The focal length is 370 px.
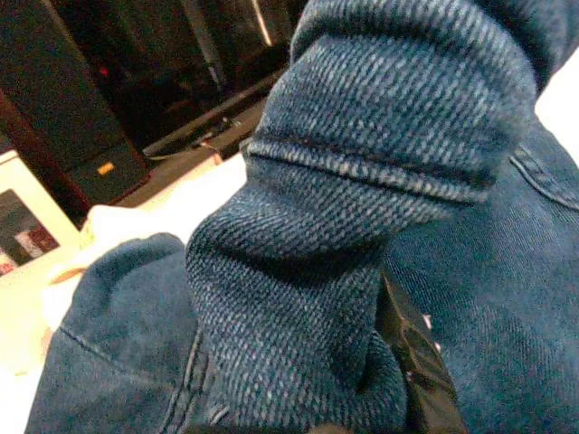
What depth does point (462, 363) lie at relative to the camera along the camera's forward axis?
0.10 meters

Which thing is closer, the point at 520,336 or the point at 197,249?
the point at 197,249

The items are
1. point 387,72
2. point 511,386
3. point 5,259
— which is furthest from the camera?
point 5,259

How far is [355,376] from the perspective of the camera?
61 millimetres

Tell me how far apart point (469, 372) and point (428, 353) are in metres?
0.04

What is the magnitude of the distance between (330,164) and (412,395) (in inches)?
1.59

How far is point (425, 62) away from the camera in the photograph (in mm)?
56

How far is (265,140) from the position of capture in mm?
65

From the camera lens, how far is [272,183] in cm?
6.4

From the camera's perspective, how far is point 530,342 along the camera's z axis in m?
0.10

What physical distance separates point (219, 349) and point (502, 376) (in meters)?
0.07

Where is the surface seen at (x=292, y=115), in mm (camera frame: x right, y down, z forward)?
(0, -18, 62)

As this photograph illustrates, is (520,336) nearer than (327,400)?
No

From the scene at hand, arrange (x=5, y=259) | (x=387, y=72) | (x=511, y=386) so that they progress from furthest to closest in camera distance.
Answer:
(x=5, y=259) → (x=511, y=386) → (x=387, y=72)

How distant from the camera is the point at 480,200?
64 millimetres

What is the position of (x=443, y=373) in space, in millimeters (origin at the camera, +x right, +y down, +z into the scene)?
(27, 27, 64)

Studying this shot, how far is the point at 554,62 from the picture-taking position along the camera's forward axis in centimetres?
6.3

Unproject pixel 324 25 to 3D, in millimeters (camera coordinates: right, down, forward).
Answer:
(5, -34, 63)

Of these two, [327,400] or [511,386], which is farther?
[511,386]

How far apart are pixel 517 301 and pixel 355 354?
0.232 feet

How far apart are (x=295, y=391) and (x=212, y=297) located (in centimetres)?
2.1

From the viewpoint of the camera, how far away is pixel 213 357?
0.06 metres

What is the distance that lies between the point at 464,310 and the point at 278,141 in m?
0.07
